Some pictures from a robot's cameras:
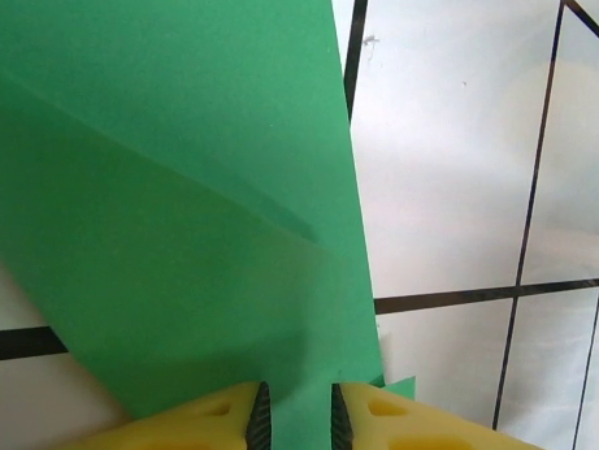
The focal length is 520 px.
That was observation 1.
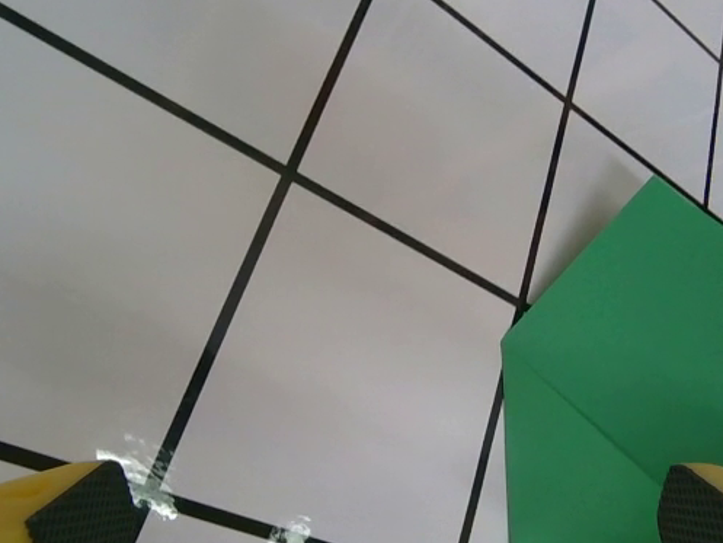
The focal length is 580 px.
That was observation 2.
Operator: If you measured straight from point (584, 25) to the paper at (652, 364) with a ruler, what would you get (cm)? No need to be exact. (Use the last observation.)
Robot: Approximately 16 centimeters
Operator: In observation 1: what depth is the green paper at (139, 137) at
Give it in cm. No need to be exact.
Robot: Approximately 7 centimeters
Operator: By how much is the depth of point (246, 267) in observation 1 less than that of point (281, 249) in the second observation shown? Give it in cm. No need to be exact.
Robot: 9 centimeters
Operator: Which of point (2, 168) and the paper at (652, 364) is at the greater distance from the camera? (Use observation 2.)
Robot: The paper at (652, 364)
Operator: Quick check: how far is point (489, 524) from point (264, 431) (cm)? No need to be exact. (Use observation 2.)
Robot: Approximately 9 centimeters
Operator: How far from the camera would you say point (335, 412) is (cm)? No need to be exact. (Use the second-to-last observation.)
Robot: Approximately 9 centimeters
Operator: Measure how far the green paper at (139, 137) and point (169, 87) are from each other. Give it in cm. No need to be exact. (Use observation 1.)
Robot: Approximately 1 centimeter
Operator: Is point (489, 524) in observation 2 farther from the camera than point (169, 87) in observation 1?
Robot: Yep
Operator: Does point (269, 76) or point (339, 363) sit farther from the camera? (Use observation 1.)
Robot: Point (339, 363)
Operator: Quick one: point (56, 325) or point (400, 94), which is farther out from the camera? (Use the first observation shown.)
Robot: Point (400, 94)
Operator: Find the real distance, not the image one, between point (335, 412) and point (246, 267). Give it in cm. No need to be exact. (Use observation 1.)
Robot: Approximately 3 centimeters
